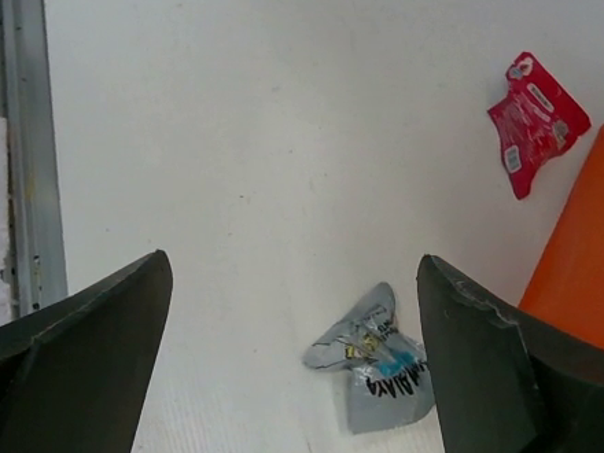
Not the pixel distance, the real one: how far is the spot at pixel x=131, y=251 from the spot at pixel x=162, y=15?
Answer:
About 24.7 centimetres
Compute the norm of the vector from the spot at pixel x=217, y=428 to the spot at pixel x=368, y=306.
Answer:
About 13.9 centimetres
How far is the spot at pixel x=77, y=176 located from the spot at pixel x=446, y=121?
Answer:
About 32.5 centimetres
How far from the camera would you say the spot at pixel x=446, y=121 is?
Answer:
About 46.7 centimetres
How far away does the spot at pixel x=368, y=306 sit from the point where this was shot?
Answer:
About 40.6 centimetres
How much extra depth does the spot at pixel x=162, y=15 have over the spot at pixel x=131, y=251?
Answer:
About 9.0 centimetres
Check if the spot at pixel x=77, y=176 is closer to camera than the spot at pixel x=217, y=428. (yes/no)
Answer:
No
